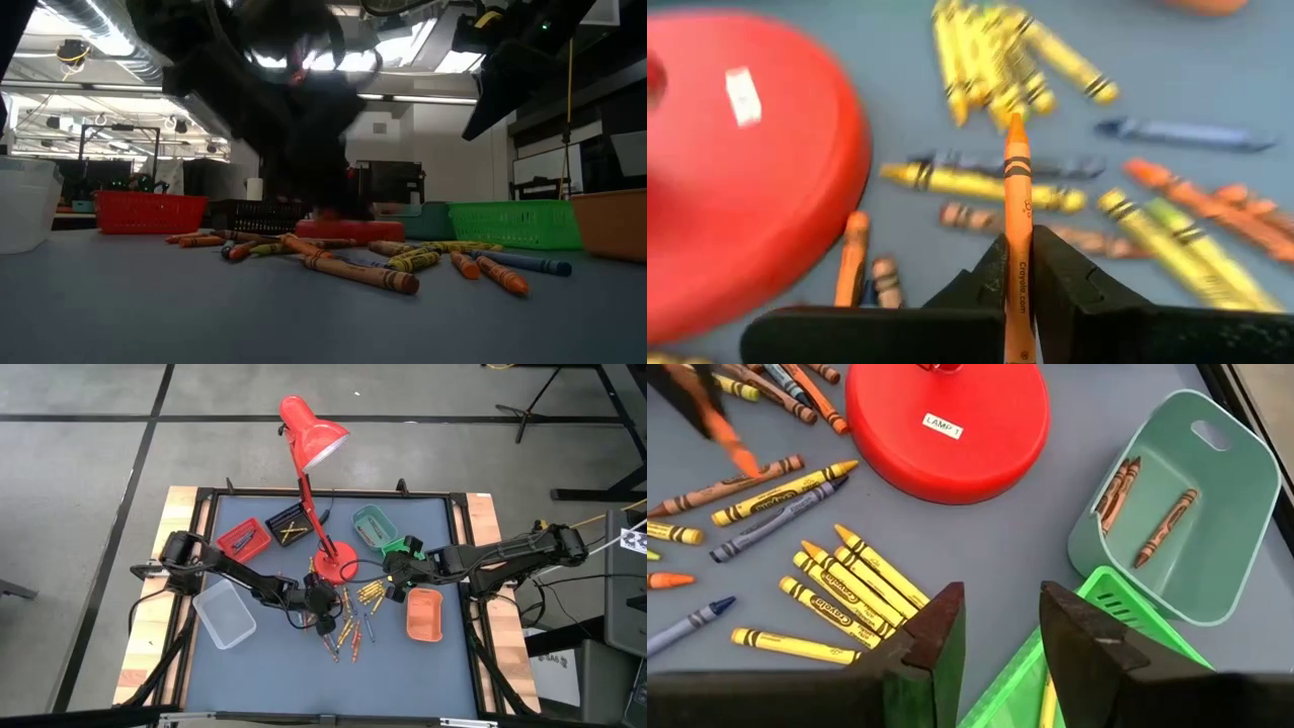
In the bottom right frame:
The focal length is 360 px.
A string stretched from the spot at pixel (756, 497) to the spot at pixel (1115, 569) would measure 22.1 cm.
The z-distance from the camera to the spot at pixel (849, 660) is 21.2 cm.
The spot at pixel (1115, 569) has a depth from the camera of 20.8 cm.
The spot at pixel (707, 446) is at a depth of 22.5 cm.
Of the spot at pixel (1080, 415) and the spot at pixel (756, 497), the more distant from the viewpoint is the spot at pixel (1080, 415).
Between the spot at pixel (1140, 641) and the spot at pixel (938, 577), the one closer to the camera is the spot at pixel (1140, 641).
Between the spot at pixel (849, 660) and the spot at pixel (938, 577), the distance is 7.5 cm.
